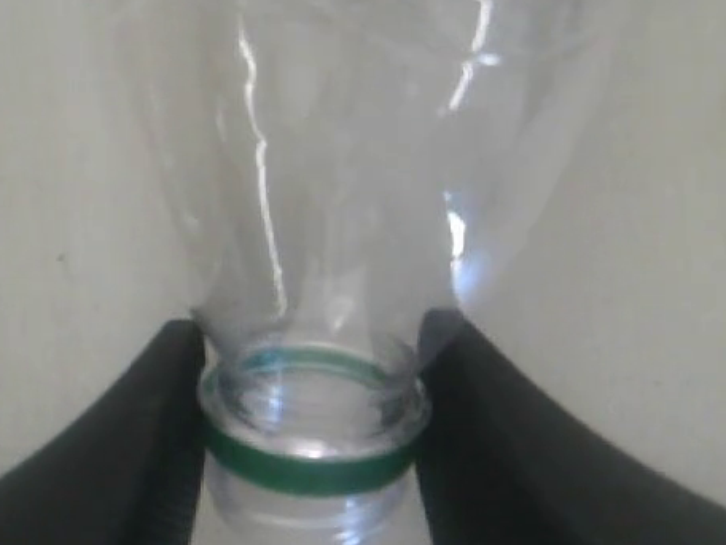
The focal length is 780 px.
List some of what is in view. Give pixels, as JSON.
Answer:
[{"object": "green ring", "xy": [309, 467]}]

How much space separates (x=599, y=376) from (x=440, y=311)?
2.9 centimetres

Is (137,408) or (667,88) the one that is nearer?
(137,408)

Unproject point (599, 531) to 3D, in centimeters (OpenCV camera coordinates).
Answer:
(2.0, 2.2, 7.0)

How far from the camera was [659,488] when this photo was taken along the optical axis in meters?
0.080

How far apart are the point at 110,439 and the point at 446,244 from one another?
66 mm

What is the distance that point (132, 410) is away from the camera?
95 millimetres

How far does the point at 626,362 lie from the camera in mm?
138

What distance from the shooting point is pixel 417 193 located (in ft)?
0.427

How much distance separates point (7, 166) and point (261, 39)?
0.162 ft

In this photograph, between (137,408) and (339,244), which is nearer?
(137,408)

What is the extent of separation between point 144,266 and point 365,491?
56 mm

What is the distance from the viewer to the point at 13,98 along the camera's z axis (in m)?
0.127

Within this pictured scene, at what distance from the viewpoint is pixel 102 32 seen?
125 millimetres

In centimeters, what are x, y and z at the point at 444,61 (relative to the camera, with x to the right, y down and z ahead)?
(1.3, -3.3, 12.4)

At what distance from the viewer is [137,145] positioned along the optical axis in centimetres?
12.9

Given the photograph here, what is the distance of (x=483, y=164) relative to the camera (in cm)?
12.9
